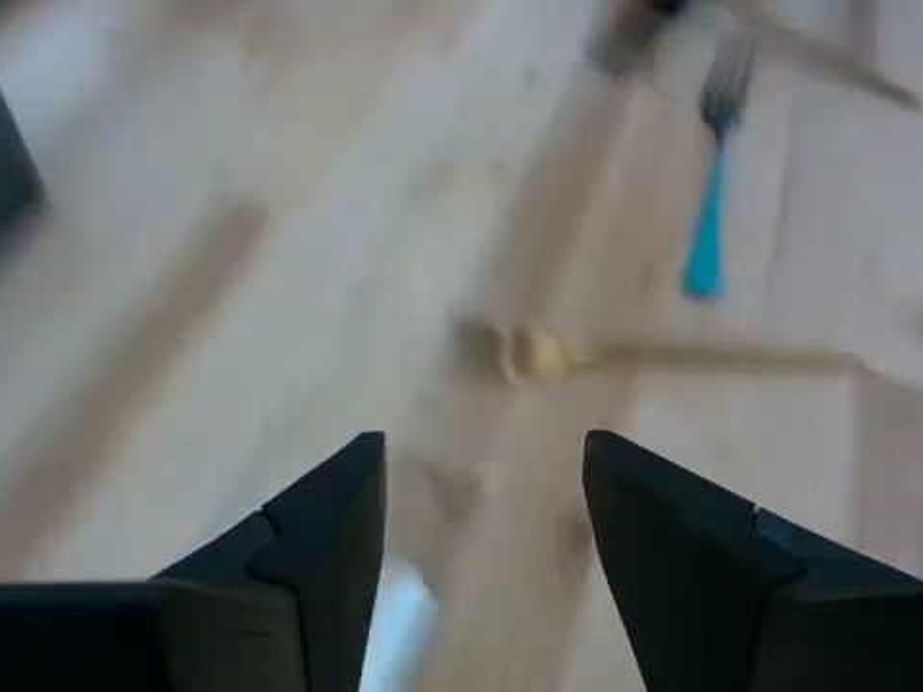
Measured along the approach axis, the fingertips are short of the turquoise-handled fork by 290 millimeters.
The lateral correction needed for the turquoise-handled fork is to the right.
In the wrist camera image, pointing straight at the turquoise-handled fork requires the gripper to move up.
